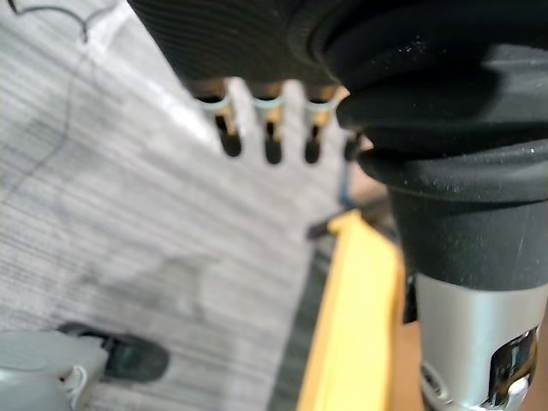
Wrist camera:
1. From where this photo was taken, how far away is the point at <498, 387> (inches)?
3.5in
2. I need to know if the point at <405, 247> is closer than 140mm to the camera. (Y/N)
Y
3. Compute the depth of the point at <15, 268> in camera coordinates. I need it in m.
0.409m
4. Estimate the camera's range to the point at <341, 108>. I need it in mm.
72mm
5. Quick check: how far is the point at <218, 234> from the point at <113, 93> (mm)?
387mm
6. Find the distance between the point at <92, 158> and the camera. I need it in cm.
51.3cm
